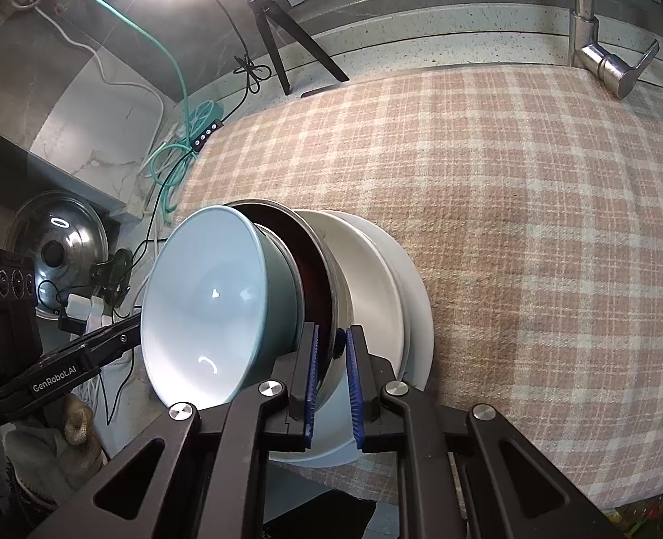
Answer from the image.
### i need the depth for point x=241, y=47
The camera is 40.1 cm from point x=241, y=47.

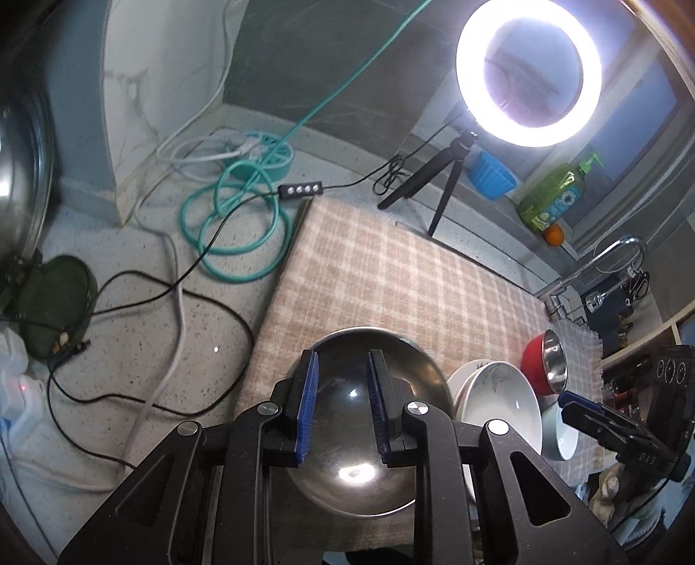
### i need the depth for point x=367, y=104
The camera is 37.9 cm from point x=367, y=104.

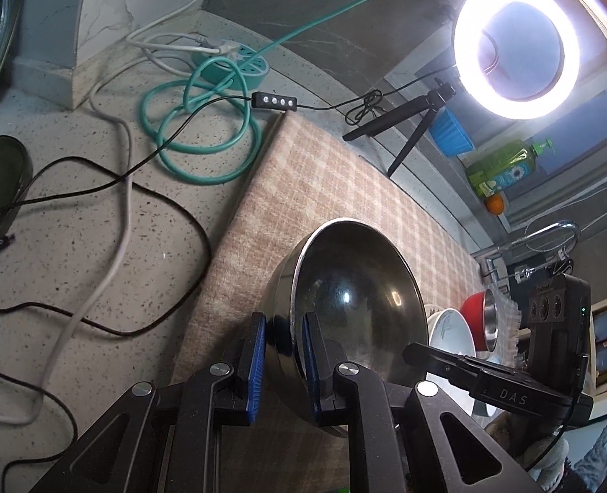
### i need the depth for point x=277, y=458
The camera is 15.2 cm from point x=277, y=458.

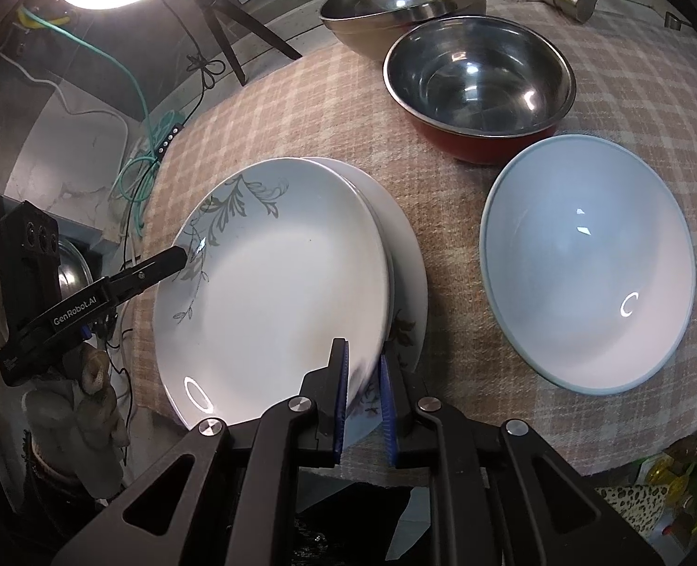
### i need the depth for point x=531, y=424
The camera is 12.5 cm from point x=531, y=424.

